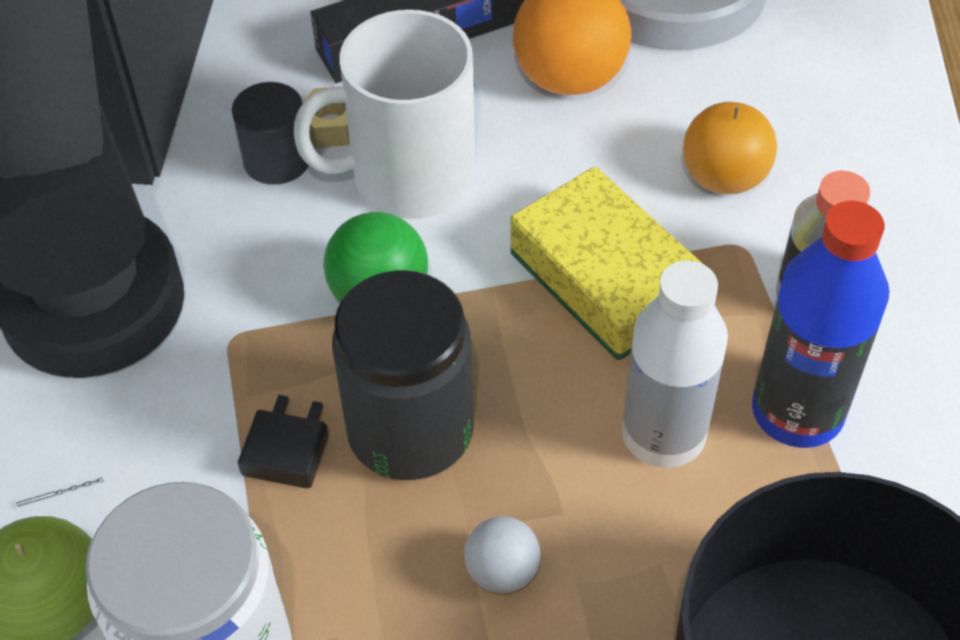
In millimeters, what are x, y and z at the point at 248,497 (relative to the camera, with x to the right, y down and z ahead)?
(-138, 106, 863)

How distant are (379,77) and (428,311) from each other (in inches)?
9.71

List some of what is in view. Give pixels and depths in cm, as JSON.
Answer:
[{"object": "jar", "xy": [404, 374], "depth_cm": 77.6}, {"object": "ball", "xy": [371, 250], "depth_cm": 89.0}]

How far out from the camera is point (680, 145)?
3.358 ft

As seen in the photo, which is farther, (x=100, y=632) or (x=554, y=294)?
(x=554, y=294)

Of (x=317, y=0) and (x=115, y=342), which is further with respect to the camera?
(x=317, y=0)

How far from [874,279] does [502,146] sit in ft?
1.105

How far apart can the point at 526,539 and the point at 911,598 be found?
22.0cm

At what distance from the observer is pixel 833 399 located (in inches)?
32.89

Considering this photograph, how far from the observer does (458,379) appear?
804 mm

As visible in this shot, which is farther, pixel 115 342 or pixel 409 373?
pixel 115 342

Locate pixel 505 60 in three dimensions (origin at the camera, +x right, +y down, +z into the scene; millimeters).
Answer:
(19, -192, 1076)

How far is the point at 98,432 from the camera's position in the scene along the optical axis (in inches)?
35.11

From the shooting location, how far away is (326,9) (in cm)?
105.4

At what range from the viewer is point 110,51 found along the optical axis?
90.6 cm

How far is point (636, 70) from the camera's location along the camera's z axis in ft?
3.503

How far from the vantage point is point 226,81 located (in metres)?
1.067

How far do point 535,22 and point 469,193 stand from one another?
12.7cm
